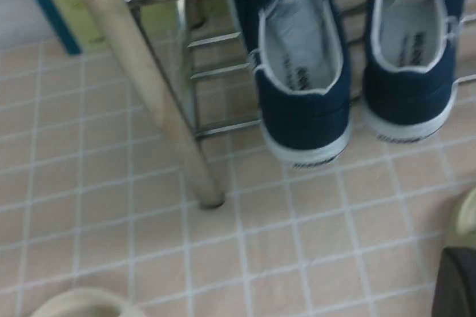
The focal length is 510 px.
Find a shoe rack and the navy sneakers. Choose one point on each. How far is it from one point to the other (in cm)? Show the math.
Shoe rack: at (145, 73), depth ~ 30.6 cm
Navy sneakers: at (305, 97), depth ~ 32.8 cm
Offset in the image plane ~ 9.7 cm
Depth offset = 32.8 - 30.6 = 2.2 cm
Straight-line distance = sqrt(offset in the image plane**2 + depth offset**2) = sqrt(9.7**2 + 2.2**2) = 9.9 cm
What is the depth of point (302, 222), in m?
0.459
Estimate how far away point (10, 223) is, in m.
0.491
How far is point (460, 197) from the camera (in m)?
0.455
